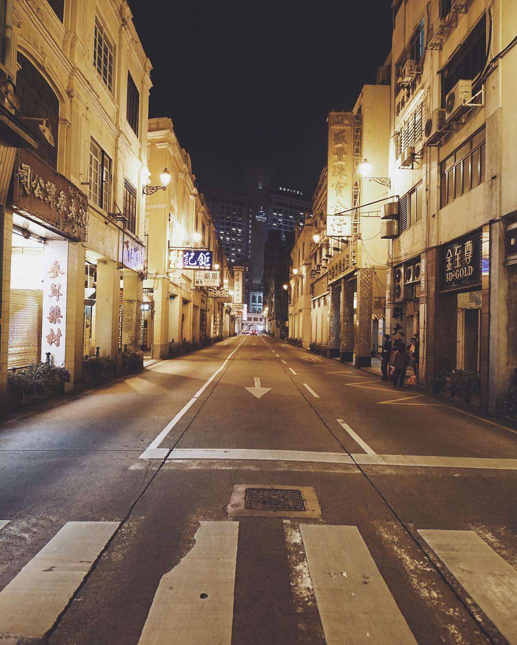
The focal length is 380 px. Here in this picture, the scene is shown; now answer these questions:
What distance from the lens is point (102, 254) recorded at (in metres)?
15.4

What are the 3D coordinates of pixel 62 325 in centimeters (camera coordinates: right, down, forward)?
(-619, 8, 1212)

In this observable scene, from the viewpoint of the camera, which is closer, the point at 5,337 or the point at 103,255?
the point at 5,337

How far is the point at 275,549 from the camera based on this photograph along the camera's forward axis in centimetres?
356

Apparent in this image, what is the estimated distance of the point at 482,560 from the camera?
11.3ft

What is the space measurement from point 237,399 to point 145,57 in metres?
19.4

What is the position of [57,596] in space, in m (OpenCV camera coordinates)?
(-1.51, 2.06, 2.88)

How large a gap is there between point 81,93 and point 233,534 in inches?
592

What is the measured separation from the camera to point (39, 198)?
995 cm

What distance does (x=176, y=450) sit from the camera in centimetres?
641

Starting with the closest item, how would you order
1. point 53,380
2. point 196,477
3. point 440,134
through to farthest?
point 196,477, point 53,380, point 440,134

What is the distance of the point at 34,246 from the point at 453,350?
14935mm

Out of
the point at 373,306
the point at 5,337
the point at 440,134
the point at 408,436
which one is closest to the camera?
the point at 408,436

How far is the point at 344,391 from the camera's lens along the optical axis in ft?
44.0

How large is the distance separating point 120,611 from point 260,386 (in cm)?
1107

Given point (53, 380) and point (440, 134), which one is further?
point (440, 134)

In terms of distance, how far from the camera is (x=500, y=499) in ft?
15.8

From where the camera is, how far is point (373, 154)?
22219 mm

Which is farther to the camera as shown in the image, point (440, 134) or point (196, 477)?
point (440, 134)

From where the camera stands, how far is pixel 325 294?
117 ft

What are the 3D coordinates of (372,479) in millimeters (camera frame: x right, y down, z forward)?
(1590, 2193, 5352)

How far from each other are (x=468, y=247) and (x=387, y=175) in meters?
12.0

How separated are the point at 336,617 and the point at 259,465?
10.2 ft
